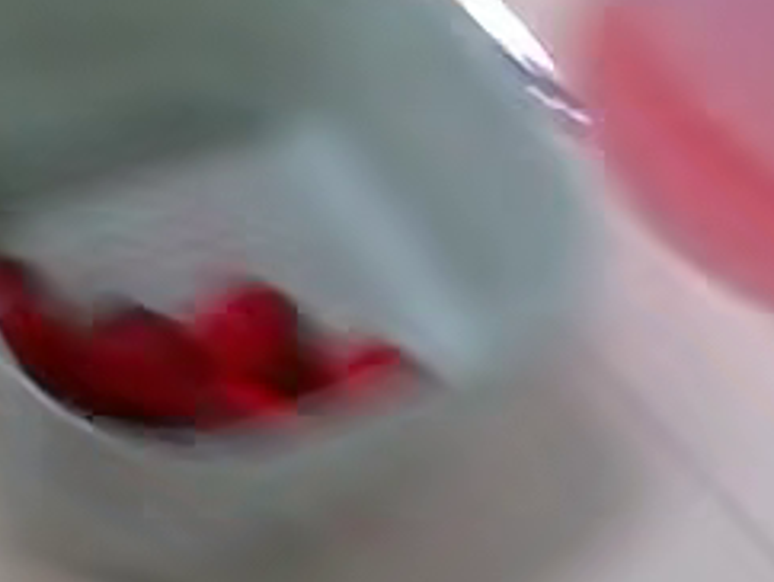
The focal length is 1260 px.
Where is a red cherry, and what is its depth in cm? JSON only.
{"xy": [251, 330], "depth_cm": 29.8}
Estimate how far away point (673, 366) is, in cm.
34.0
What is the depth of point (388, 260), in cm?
33.3
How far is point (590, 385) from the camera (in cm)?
32.9
